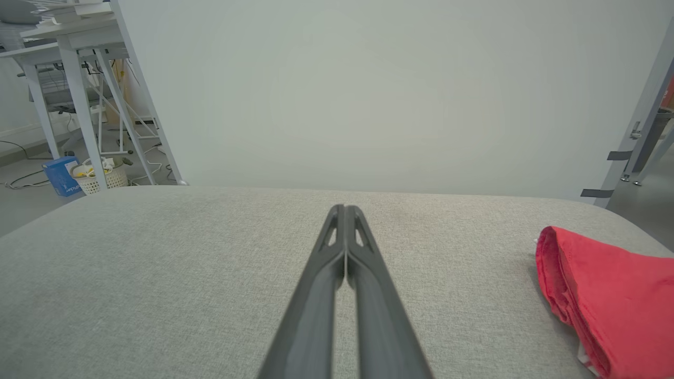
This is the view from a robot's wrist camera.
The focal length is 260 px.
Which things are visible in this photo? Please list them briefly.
Gripper fingers, red cloth, pale textured surface, white panel, white tables, basket, blue box.
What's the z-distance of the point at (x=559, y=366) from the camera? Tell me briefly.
194 mm from the camera.
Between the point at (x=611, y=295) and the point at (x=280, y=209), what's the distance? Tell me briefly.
403 mm or so.
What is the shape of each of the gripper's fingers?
Each finger is long and tapers towards its tip.
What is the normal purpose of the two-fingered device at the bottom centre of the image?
It is normally used for grasping and holding objects.
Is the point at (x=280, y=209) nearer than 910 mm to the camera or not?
Yes.
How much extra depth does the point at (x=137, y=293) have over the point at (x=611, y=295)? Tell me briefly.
About 72 mm.
